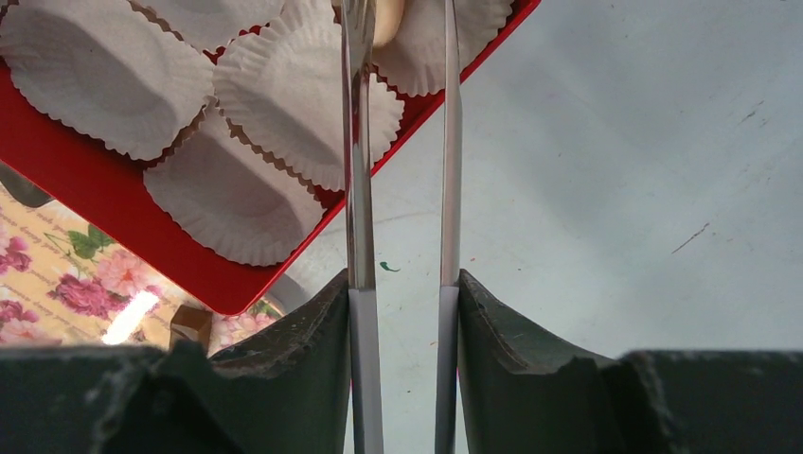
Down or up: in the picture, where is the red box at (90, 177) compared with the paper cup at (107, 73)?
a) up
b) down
b)
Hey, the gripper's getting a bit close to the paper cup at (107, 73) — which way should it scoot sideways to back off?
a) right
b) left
a)
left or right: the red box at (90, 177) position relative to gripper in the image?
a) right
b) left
b)
